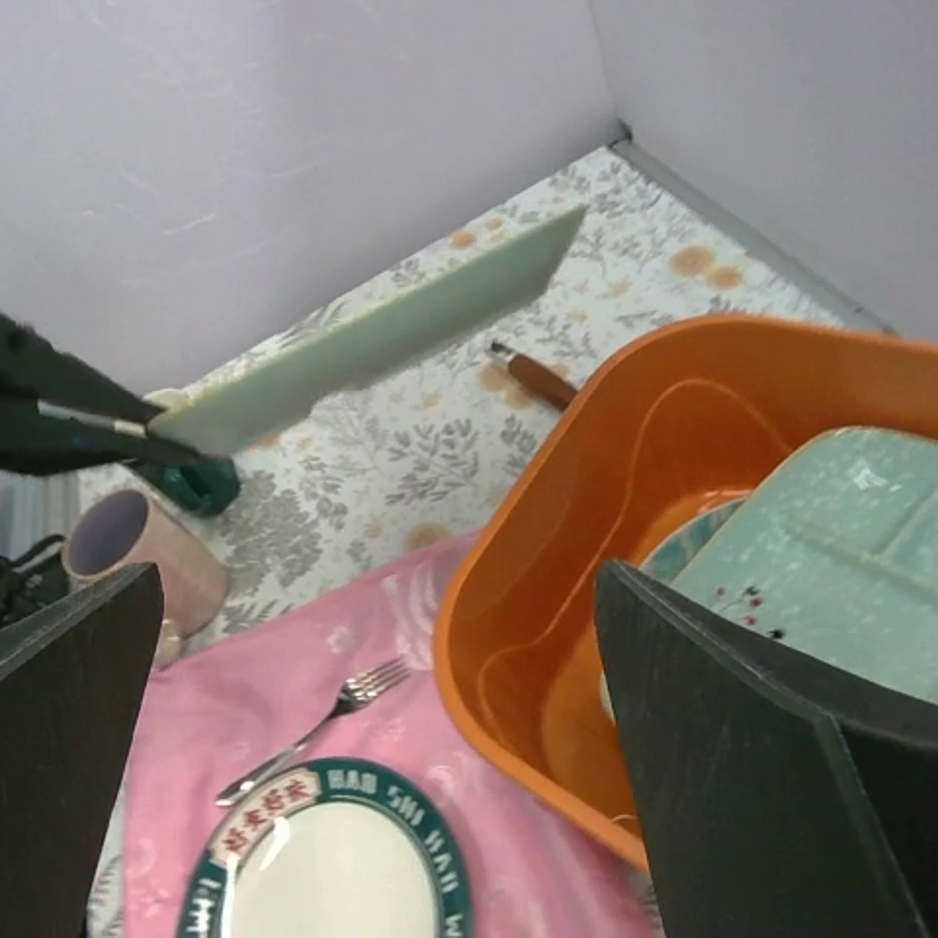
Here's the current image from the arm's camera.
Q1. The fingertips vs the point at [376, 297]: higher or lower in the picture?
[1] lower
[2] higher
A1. [1] lower

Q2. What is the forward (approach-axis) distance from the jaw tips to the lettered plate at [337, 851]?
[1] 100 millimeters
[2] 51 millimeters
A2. [2] 51 millimeters

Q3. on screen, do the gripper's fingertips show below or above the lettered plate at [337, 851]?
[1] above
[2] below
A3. [1] above

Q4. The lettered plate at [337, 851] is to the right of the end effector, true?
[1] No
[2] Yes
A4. [1] No

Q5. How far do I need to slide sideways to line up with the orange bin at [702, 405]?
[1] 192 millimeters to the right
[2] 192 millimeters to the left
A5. [1] 192 millimeters to the right

